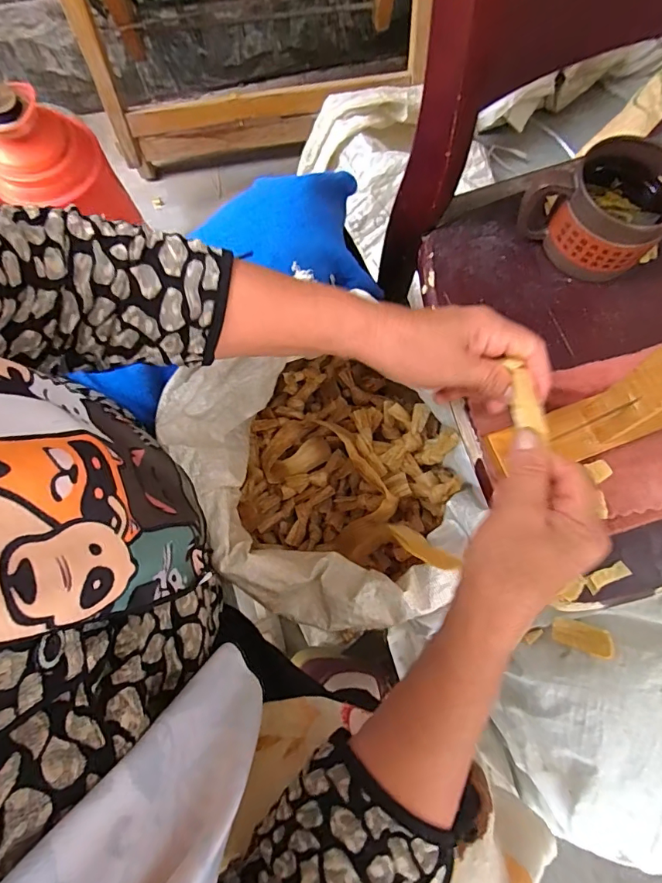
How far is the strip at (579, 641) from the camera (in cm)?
50.0
